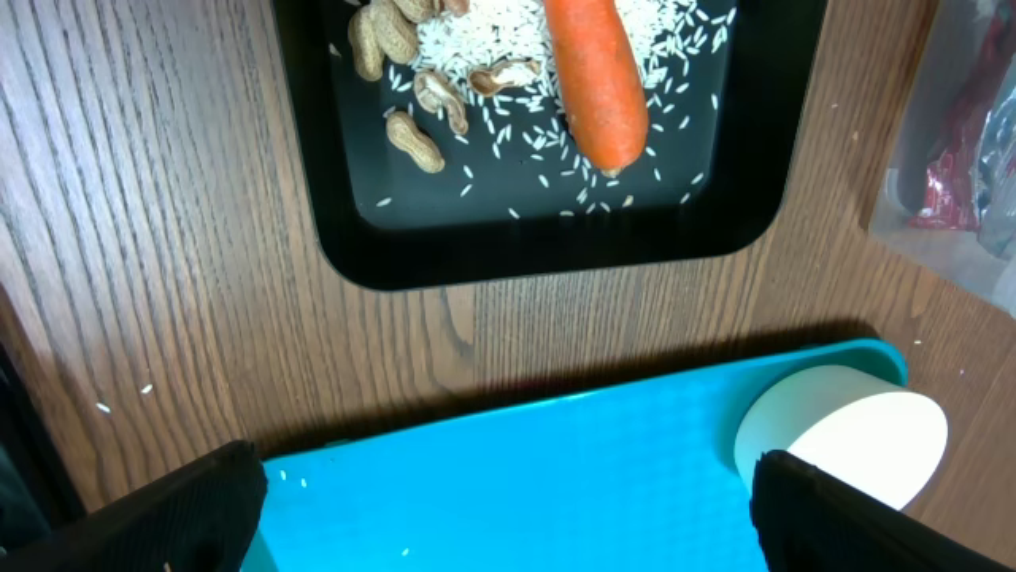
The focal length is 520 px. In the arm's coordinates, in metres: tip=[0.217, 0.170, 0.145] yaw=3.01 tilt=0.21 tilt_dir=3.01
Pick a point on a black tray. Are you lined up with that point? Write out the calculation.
Black tray: pixel (442, 239)
Where the gripper would land: (436, 216)
Gap right in the image ~ 0.001 m
Gap up in the image ~ -0.010 m
Image right, in the arm's axes = (cos(yaw), sin(yaw)) = (cos(3.01), sin(3.01)) = (-0.991, 0.131)
Image up, in the arm's axes = (-sin(yaw), cos(yaw)) = (-0.131, -0.991)
Move = gap right * image right + gap up * image up = 0.001 * (-0.991, 0.131) + (-0.010) * (-0.131, -0.991) = (0.000, 0.010) m
New position = tip + move = (0.217, 0.170) + (0.000, 0.010) = (0.217, 0.180) m
Distance to move = sqrt(0.000**2 + 0.010**2) = 0.010 m
Lined up (within 0.02 m)? 0.010 < 0.02, so yes
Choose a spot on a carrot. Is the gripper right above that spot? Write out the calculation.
Carrot: pixel (597, 70)
Where the gripper would land: (436, 216)
Gap right in the image ~ 0.058 m
Gap up in the image ~ 0.061 m
Image right, in the arm's axes = (cos(yaw), sin(yaw)) = (cos(3.01), sin(3.01)) = (-0.991, 0.131)
Image up, in the arm's axes = (-sin(yaw), cos(yaw)) = (-0.131, -0.991)
Move = gap right * image right + gap up * image up = 0.058 * (-0.991, 0.131) + 0.061 * (-0.131, -0.991) = (-0.065, -0.053) m
New position = tip + move = (0.217, 0.170) + (-0.065, -0.053) = (0.152, 0.117) m
Distance to move = sqrt((-0.065)**2 + (-0.053)**2) = 0.084 m
Lined up (within 0.02 m)? 0.084 >= 0.02, so no
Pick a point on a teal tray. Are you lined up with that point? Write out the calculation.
Teal tray: pixel (583, 482)
Where the gripper would land: (436, 216)
Gap right in the image ~ 0.081 m
Gap up in the image ~ -0.179 m
Image right, in the arm's axes = (cos(yaw), sin(yaw)) = (cos(3.01), sin(3.01)) = (-0.991, 0.131)
Image up, in the arm's axes = (-sin(yaw), cos(yaw)) = (-0.131, -0.991)
Move = gap right * image right + gap up * image up = 0.081 * (-0.991, 0.131) + (-0.179) * (-0.131, -0.991) = (-0.057, 0.188) m
New position = tip + move = (0.217, 0.170) + (-0.057, 0.188) = (0.160, 0.358) m
Distance to move = sqrt((-0.057)**2 + 0.188**2) = 0.196 m
Lined up (within 0.02 m)? 0.196 >= 0.02, so no
